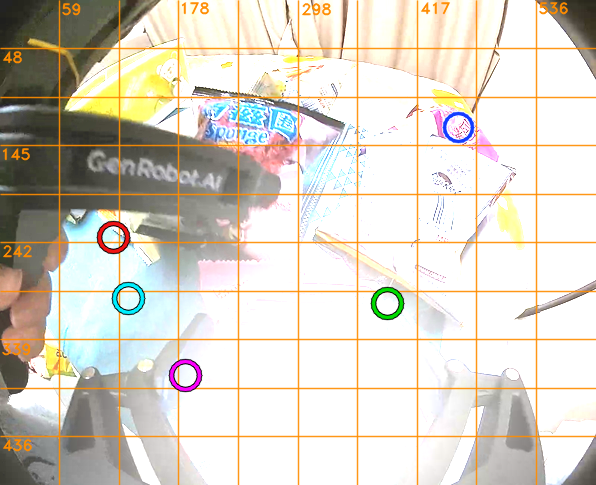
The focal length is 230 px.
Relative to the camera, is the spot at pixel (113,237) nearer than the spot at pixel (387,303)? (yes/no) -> no
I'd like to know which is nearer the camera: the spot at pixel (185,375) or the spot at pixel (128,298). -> the spot at pixel (185,375)
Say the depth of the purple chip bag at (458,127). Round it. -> 13 centimeters
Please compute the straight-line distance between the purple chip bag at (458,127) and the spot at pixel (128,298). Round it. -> 30 centimeters
